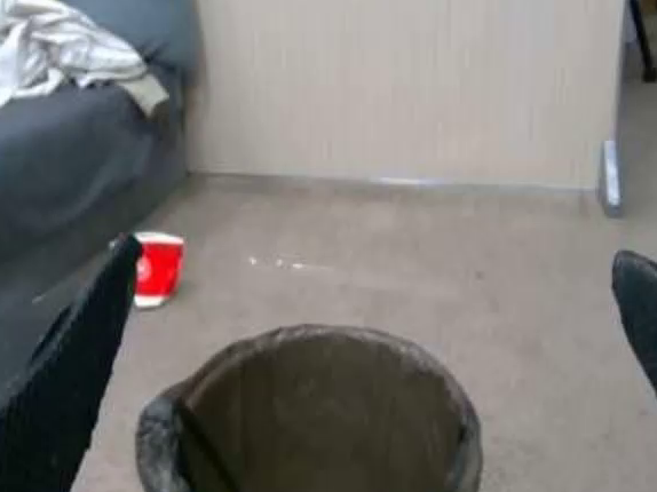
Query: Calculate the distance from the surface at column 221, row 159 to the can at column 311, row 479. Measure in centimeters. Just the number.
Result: 124.5
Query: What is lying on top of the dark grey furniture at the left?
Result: A pale, crumpled cloth is lying on the dark grey furniture.
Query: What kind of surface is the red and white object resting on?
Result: A beige floor
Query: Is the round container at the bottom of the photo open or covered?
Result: The round container is open at the top.
